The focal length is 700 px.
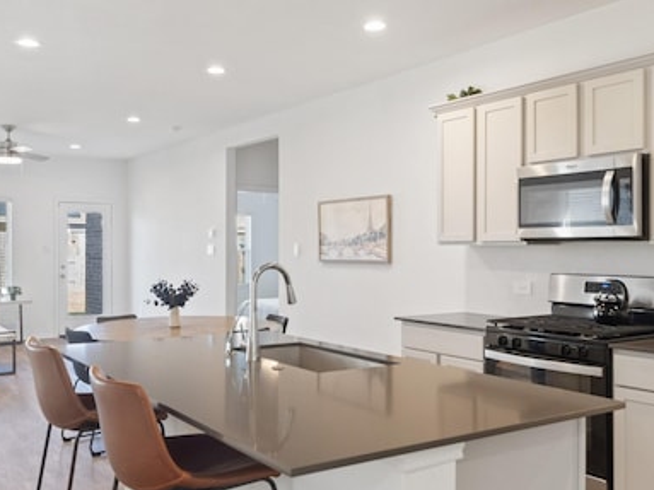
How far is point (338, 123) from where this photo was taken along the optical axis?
5.99 m

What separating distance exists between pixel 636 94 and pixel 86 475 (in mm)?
3639

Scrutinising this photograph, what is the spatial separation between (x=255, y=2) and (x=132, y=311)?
24.5 feet

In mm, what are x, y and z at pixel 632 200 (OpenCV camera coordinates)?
(1472, -214, 3437)

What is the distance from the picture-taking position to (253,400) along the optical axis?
2.02 m

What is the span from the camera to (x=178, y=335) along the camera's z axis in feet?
15.4

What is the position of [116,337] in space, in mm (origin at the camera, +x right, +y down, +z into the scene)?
(-1390, 609, 4607)

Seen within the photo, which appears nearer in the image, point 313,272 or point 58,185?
point 313,272

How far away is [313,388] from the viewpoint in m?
2.18

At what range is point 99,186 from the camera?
10.6m

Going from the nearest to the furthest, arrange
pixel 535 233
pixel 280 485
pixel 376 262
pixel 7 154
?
1. pixel 280 485
2. pixel 535 233
3. pixel 376 262
4. pixel 7 154

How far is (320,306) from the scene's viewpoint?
616cm

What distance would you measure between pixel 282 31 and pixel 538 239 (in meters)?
1.99

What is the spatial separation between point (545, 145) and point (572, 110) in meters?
0.25

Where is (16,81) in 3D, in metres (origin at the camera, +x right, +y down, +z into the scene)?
(-2.50, -1.32, 5.57)

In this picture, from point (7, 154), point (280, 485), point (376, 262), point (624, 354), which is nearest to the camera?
point (280, 485)

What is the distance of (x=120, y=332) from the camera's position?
4.83 m

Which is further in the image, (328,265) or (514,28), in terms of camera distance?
(328,265)

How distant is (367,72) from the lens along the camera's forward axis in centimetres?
532

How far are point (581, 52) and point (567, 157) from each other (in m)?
0.72

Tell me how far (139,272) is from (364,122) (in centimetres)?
559

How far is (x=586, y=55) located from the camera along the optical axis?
4.04 m

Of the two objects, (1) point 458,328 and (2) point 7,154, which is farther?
(2) point 7,154
